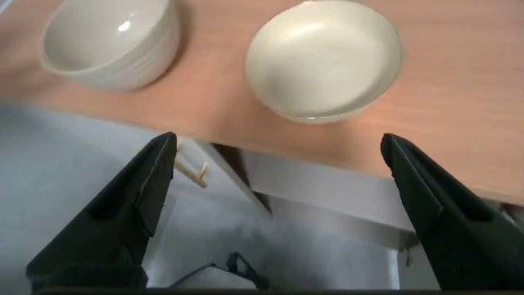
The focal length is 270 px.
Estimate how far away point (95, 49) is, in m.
0.327
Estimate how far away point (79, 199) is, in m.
0.673
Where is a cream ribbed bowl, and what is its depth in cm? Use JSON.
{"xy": [110, 40], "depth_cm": 33.6}
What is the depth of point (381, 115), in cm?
26.1
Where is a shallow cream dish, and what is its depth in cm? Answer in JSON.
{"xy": [323, 58], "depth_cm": 30.3}
